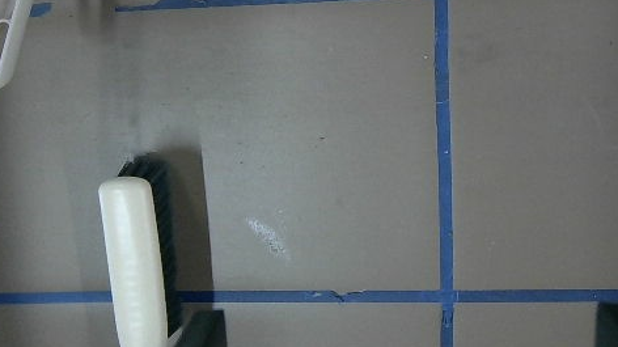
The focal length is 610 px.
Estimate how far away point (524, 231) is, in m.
0.469
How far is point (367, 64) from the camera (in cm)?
46.1
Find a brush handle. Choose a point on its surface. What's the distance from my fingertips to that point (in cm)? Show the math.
Where the fingertips would meet: at (406, 320), depth ≈ 16.0 cm
Brush handle: at (132, 252), depth ≈ 44.1 cm
Ahead = object depth − fingertip depth = 44.1 − 16.0 = 28.1 cm
Right of the fingertips ≈ -17.7 cm
Down from the fingertips ≈ 5.2 cm
Distance = √(ahead² + right² + down²) = √(28.1² + (-17.7)² + 5.2²) = 33.6 cm
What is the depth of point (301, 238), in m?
0.485
